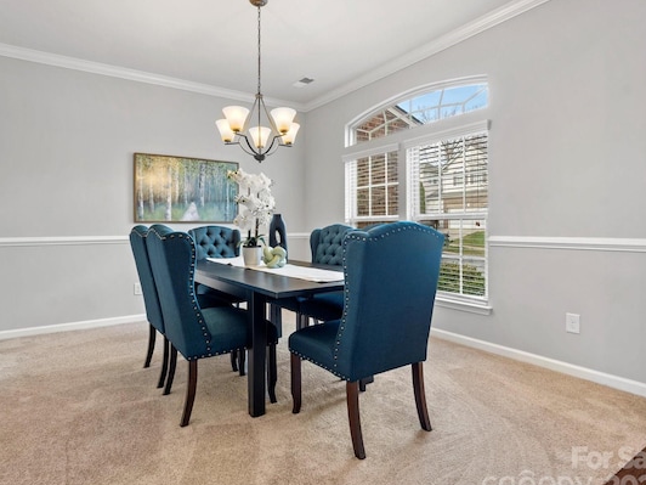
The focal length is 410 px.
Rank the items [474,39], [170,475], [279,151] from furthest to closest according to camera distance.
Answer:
1. [279,151]
2. [474,39]
3. [170,475]

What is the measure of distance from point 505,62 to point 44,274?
4570 millimetres

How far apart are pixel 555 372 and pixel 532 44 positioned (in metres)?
2.38

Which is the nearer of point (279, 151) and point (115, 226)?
point (115, 226)

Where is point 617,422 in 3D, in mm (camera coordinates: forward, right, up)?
(2226, 1540, -938)

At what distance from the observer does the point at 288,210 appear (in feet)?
18.0

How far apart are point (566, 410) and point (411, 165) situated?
248 cm

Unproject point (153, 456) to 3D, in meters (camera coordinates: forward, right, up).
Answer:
(1.85, -0.77, -0.96)

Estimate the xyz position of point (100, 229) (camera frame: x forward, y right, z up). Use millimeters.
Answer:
(4161, -2334, 142)

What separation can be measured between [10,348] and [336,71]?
4067mm

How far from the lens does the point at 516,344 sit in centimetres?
322

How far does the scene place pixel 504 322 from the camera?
10.8ft

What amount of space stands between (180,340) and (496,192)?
262cm

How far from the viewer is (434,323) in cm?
396

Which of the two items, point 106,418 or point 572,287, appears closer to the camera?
point 106,418

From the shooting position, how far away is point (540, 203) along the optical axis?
3.03 meters

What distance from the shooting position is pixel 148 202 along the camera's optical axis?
4.38 meters

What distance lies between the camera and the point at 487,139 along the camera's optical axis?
337cm

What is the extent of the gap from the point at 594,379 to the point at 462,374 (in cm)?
82

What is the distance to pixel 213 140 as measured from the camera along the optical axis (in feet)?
15.8

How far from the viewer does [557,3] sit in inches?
112

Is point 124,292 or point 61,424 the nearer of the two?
point 61,424

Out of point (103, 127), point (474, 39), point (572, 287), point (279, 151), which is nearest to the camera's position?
point (572, 287)
